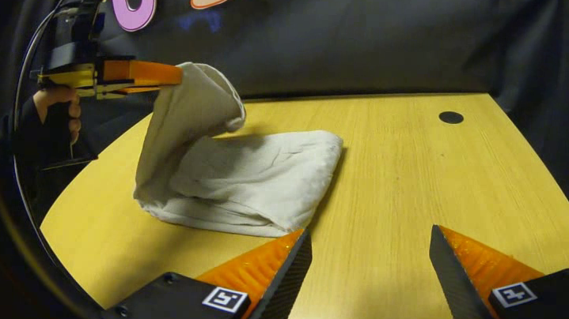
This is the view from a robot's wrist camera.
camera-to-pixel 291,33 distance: 56.3 centimetres
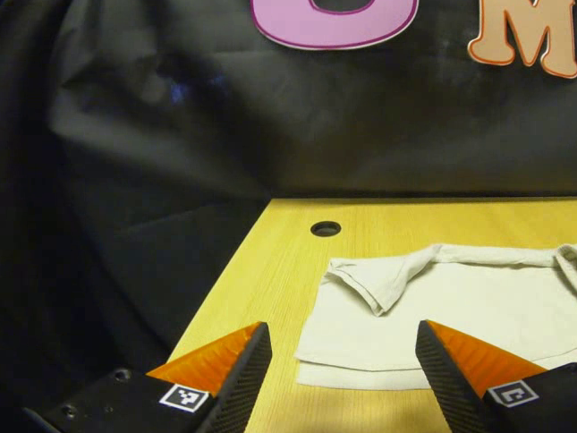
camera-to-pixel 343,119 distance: 45.9 centimetres
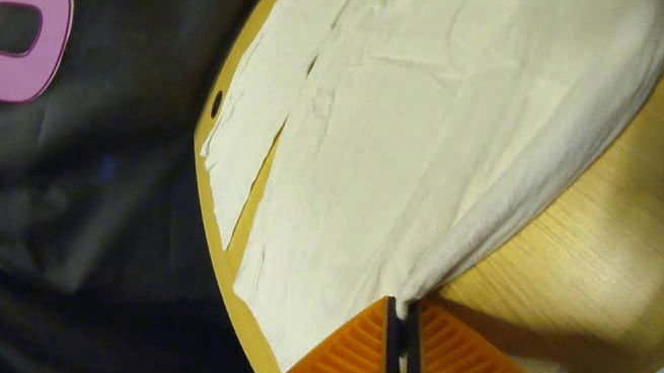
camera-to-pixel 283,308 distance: 25.1 centimetres
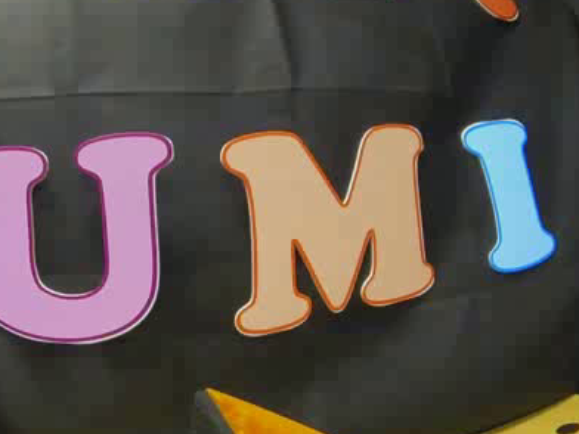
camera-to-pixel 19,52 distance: 56.0 centimetres
